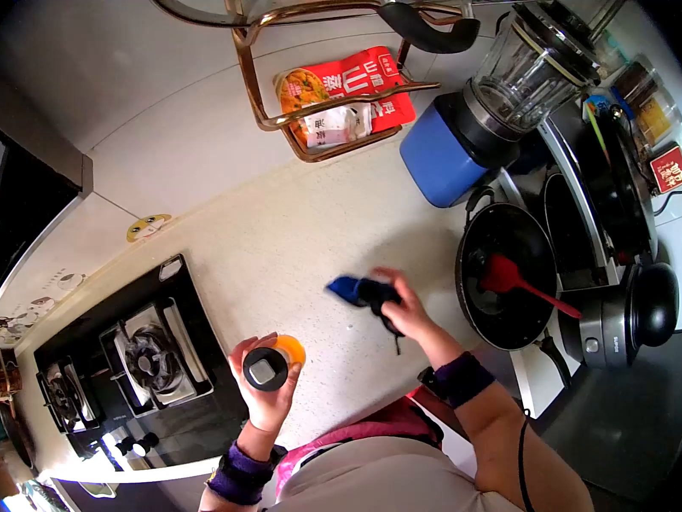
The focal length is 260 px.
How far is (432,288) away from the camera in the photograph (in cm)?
54.7

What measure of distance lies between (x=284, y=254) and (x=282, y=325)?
142mm

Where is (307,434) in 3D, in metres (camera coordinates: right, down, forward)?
(-0.067, 0.377, 0.461)

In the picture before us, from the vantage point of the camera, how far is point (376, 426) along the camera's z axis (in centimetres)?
44.3

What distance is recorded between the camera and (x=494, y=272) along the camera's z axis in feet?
1.776

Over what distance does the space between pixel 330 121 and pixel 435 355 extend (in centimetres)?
38.2

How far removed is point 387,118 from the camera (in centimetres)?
33.7

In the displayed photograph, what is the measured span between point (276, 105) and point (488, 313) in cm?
58.8

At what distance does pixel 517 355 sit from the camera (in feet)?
1.804

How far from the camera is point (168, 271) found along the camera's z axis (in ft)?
1.561

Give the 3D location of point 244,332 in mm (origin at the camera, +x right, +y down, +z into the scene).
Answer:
(-194, 154, 491)

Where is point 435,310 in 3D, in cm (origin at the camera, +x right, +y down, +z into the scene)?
(20.7, 11.8, 54.3)

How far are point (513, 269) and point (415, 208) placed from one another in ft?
0.925

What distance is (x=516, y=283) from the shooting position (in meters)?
0.521

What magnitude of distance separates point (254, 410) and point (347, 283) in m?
0.268

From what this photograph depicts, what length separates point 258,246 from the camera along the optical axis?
1.709 feet

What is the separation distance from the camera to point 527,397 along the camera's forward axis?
0.550 m

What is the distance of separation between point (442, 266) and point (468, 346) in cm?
21.6
